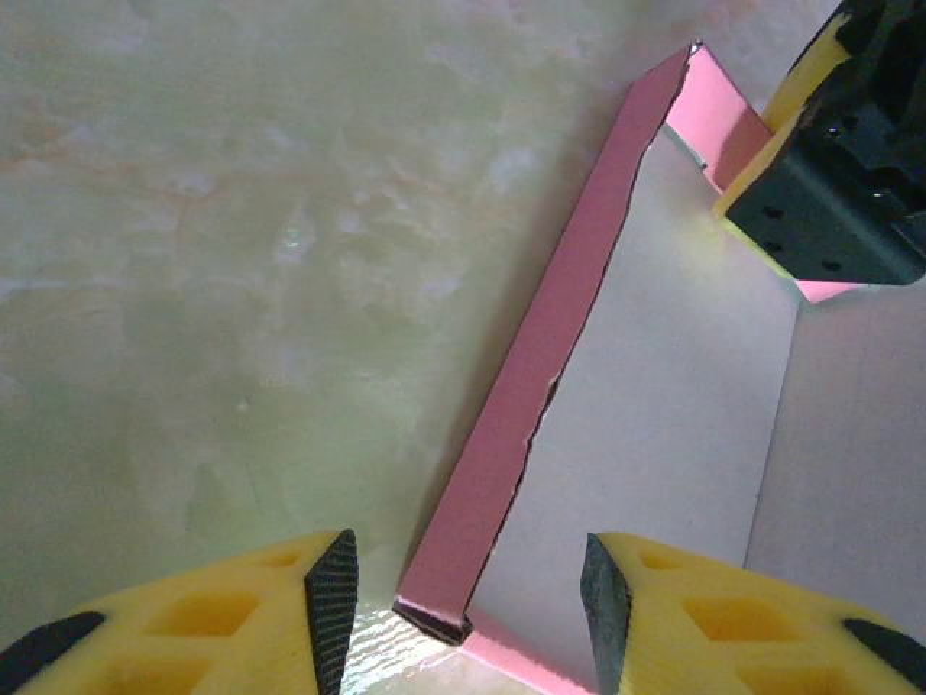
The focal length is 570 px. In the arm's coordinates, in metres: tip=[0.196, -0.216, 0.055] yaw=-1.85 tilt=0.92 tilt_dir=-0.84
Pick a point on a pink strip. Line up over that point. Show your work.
Pink strip: at (439, 582)
Where the gripper would land: (363, 511)
Gap right in the image ≈ 0.015 m
Gap up in the image ≈ -0.016 m
Image right, in the arm's axes = (cos(yaw), sin(yaw)) = (cos(-1.85), sin(-1.85)) = (-0.276, -0.961)
Image up, in the arm's axes = (-sin(yaw), cos(yaw)) = (0.961, -0.276)
Move = gap right × image right + gap up × image up = 0.015 × (-0.276, -0.961) + (-0.016) × (0.961, -0.276) = (-0.020, -0.010) m
New position = tip + move = (0.196, -0.216) + (-0.020, -0.010) = (0.176, -0.226) m
Length of the move = √((-0.020)² + (-0.010)²) = 0.022 m
Lined up to begin with (within 0.02 m)? 0.022 ≥ 0.02, so no
